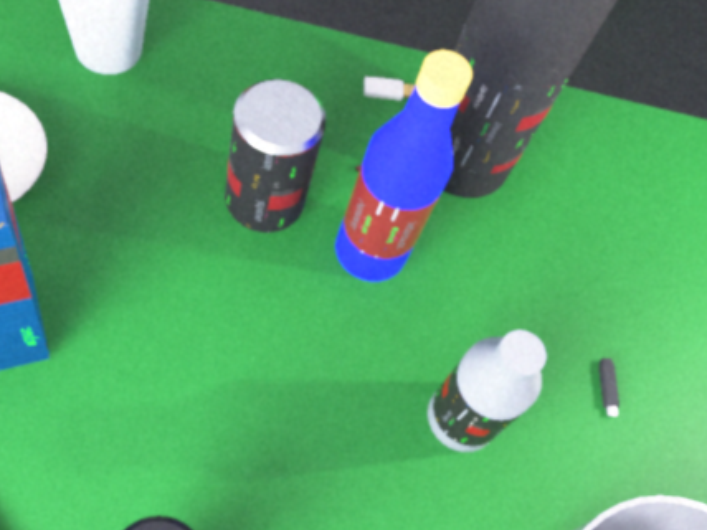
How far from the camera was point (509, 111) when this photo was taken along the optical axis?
67.4cm

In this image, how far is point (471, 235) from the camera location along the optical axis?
2.520 ft

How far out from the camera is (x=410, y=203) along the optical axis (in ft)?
2.044

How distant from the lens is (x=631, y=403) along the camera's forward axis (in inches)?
28.48

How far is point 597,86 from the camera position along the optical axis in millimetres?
2025

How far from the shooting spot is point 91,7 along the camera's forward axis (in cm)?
68.8

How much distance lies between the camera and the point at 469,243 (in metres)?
0.764

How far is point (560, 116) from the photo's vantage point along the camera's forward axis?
2.777 feet

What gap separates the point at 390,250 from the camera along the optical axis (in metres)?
0.683
